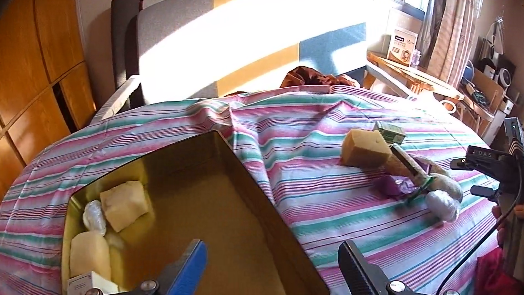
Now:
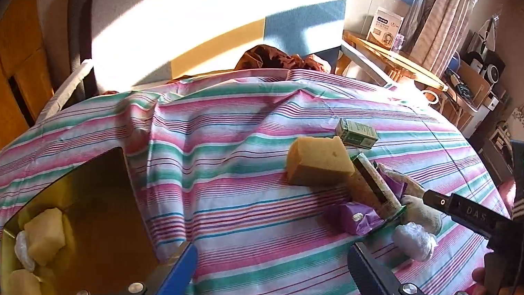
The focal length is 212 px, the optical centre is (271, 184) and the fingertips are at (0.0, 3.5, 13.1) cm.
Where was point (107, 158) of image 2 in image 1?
[199, 139]
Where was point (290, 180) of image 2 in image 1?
[346, 162]
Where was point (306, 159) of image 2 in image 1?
[358, 143]
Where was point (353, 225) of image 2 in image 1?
[396, 187]
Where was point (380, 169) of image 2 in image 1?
[410, 155]
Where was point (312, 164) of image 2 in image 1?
[362, 146]
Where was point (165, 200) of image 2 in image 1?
[254, 172]
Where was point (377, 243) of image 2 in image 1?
[414, 208]
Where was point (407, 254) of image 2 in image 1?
[438, 216]
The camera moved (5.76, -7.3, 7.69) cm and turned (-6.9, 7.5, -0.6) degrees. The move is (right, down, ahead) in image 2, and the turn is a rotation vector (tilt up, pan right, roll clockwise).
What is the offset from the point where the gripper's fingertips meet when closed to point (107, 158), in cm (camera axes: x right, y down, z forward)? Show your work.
Same point in image 1: (199, 139)
Lens distortion: too large to triangulate
Depth: about 20.0 cm
Right of the camera: about -20.1 cm
Down from the camera: about -3.3 cm
From the fingertips = (right, down, depth) - fingertips = (-20.1, -3.3, 20.0) - (0.0, 3.5, 13.1) = (-20.1, -6.8, 6.9) cm
Between the fingers? no
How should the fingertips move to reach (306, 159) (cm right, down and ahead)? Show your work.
Same point in image 1: (358, 143)
Lens distortion: too large to triangulate
Depth: about 24.1 cm
Right of the camera = (x - centre x) * depth / focal length = (306 - 271) * 24.1 / 212 = 4.0 cm
Down from the camera = (y - centre y) * depth / focal length = (159 - 184) * 24.1 / 212 = -2.8 cm
From the fingertips = (right, down, depth) - fingertips = (4.0, -2.8, 24.1) - (0.0, 3.5, 13.1) = (4.0, -6.3, 11.0) cm
Between the fingers? no
